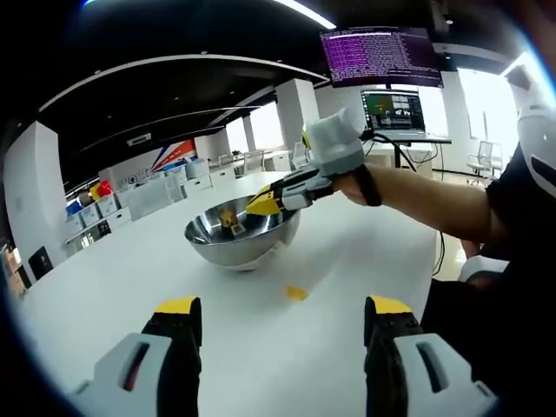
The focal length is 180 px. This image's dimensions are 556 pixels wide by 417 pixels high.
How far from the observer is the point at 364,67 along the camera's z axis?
2.069 ft

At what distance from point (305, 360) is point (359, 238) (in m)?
0.244

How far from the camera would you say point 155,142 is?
17.589 ft

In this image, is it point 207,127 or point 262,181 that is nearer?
point 262,181

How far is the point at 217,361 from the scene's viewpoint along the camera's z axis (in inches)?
5.49

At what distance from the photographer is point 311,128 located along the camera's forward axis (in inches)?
8.01

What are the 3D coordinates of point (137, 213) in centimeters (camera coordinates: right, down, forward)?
(-110.0, 1.3, 105.4)

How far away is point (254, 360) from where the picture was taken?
142 mm

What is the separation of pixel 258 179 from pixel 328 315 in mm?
1002

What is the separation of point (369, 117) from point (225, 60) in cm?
300.2

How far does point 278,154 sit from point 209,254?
3.183 meters

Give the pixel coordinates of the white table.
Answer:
(130,287)

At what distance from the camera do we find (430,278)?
7.20 inches

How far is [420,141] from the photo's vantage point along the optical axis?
22.01 inches

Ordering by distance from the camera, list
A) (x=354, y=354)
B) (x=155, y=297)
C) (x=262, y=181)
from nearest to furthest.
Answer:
(x=354, y=354) < (x=155, y=297) < (x=262, y=181)

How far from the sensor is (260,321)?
19.3 cm

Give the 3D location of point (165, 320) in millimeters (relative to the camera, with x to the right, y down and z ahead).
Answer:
(-59, 54, 65)

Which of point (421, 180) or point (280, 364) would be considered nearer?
point (280, 364)
